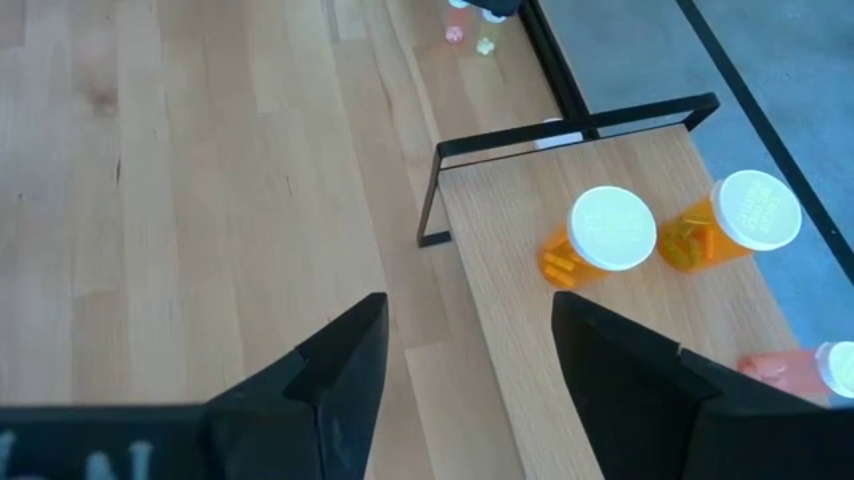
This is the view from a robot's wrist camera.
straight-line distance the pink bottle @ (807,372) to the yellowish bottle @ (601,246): 134 mm
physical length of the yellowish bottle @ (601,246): 73 mm
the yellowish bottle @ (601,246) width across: 43 mm
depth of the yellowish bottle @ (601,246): 222 mm
